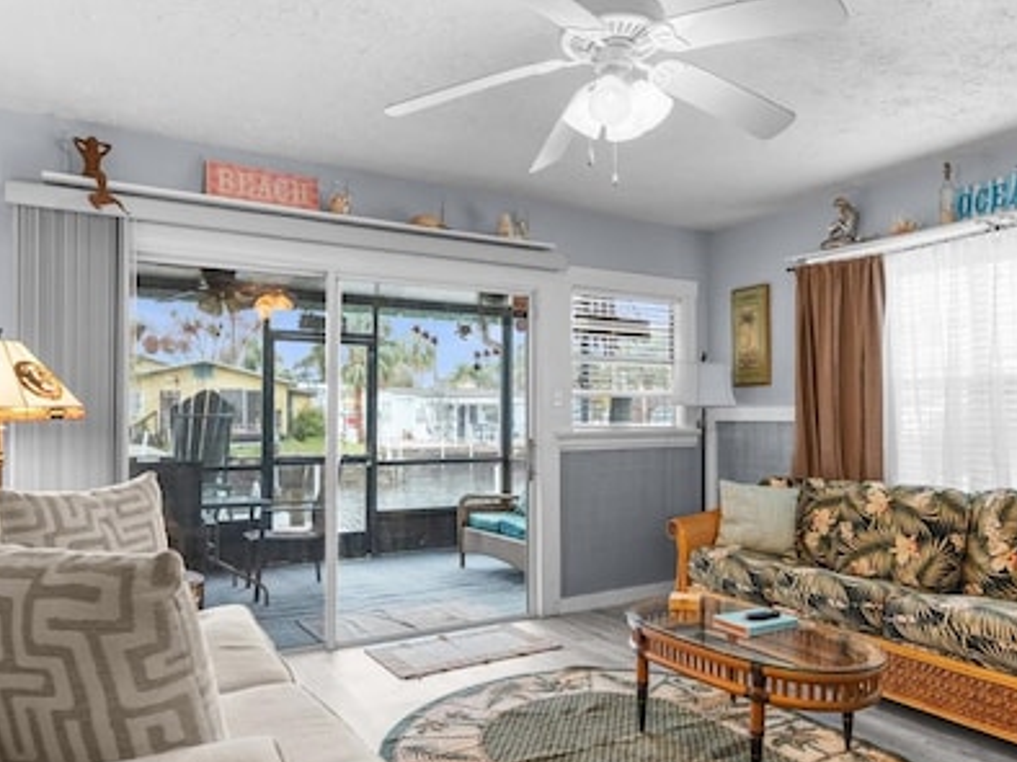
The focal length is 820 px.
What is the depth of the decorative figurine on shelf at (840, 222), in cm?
447.9
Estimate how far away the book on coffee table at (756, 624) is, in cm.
285.8
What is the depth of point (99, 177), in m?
3.45
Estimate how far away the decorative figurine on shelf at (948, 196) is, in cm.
395.5
